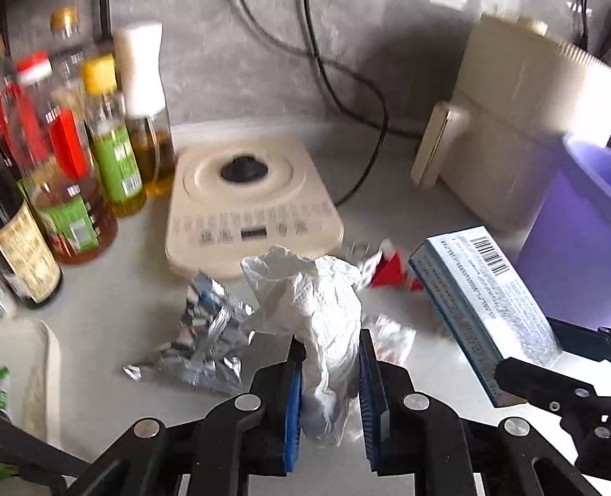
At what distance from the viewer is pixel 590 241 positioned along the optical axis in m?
0.194

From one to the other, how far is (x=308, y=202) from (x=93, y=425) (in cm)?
29.3

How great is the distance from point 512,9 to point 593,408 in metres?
0.569

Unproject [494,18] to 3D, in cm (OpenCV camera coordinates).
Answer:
(21.5, -27.6, 27.3)

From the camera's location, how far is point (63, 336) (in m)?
0.238

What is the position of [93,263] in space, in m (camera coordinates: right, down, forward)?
(-0.228, 0.014, 0.302)

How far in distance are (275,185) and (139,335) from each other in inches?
8.40

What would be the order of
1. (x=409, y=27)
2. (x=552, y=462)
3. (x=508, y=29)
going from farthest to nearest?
(x=409, y=27), (x=508, y=29), (x=552, y=462)

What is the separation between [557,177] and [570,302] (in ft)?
0.386

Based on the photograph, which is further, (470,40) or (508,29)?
(470,40)

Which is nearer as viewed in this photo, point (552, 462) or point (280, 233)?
point (552, 462)

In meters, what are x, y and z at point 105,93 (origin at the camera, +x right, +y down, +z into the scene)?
(-0.202, -0.155, 0.261)

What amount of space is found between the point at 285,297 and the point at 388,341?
0.566ft

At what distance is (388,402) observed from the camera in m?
0.079

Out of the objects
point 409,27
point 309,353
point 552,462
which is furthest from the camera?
point 409,27

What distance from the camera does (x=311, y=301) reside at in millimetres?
110

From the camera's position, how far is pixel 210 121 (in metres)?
0.422

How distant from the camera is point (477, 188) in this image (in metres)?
0.372

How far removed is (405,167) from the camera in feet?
1.536

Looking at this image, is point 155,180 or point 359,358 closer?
point 359,358

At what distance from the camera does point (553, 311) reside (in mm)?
251

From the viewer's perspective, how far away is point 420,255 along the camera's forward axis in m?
0.178

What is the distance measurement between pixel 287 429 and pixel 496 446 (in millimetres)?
51
